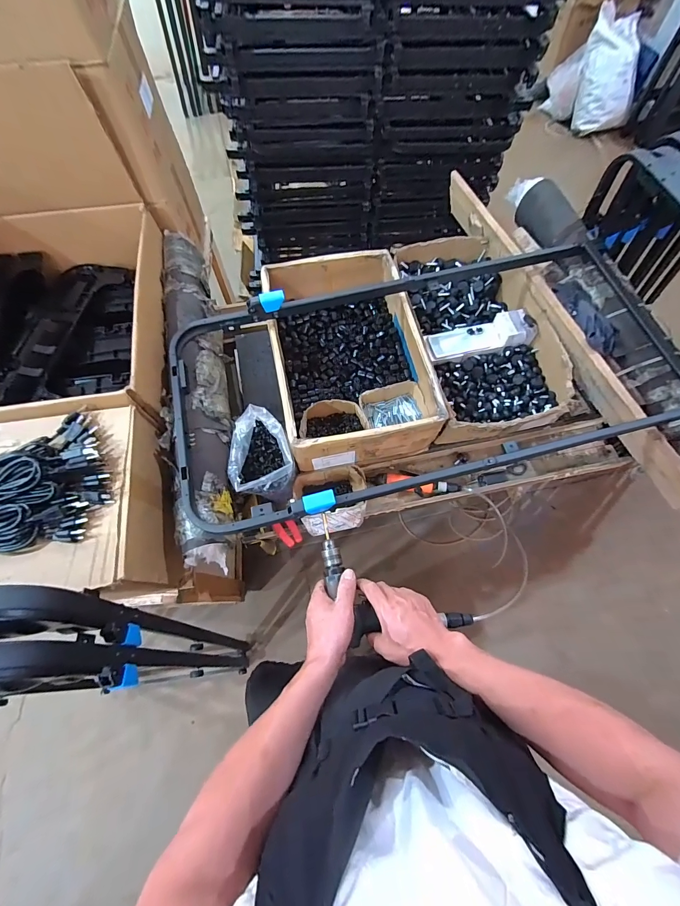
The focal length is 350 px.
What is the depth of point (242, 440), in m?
0.749
